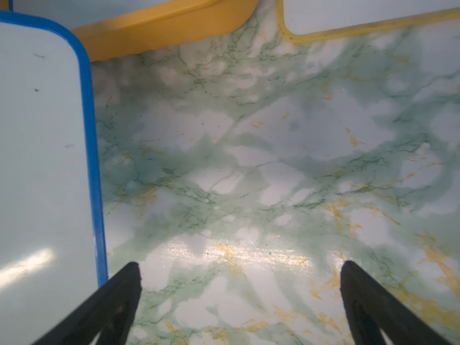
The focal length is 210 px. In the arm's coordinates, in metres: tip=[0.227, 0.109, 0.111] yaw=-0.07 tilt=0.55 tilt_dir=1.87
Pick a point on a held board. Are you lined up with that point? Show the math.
Held board: pixel (7, 150)
Where the gripper would land: (256, 219)
Error right in the image ≈ -0.122 m
Error up in the image ≈ 0.053 m
Image right, in the arm's axes = (cos(yaw), sin(yaw)) = (cos(-0.07), sin(-0.07)) = (0.998, -0.070)
Image up, in the arm's axes = (-sin(yaw), cos(yaw)) = (0.070, 0.998)
Move = error right × image right + error up × image up = -0.122 × (0.998, -0.070) + 0.053 × (0.070, 0.998) = (-0.118, 0.061) m
Target = tip + move = (0.227, 0.109) + (-0.118, 0.061) = (0.109, 0.170) m
Length of the move = √((-0.118)² + 0.061²) = 0.133 m
Lined up (within 0.02 m)? 0.133 ≥ 0.02, so no
